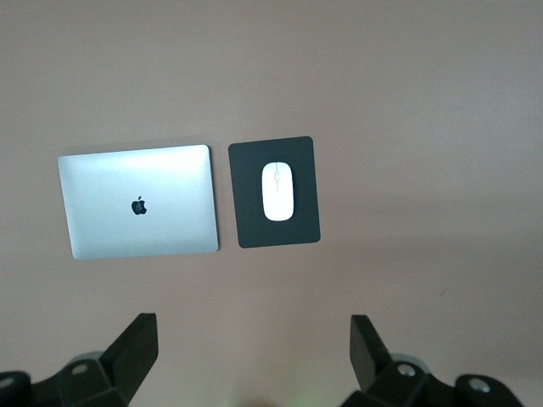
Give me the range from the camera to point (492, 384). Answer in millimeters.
95
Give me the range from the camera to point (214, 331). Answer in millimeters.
688
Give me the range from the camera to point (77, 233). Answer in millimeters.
663
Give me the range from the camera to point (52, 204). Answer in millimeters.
662
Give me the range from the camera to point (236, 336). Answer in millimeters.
688
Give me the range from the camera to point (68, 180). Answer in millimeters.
648
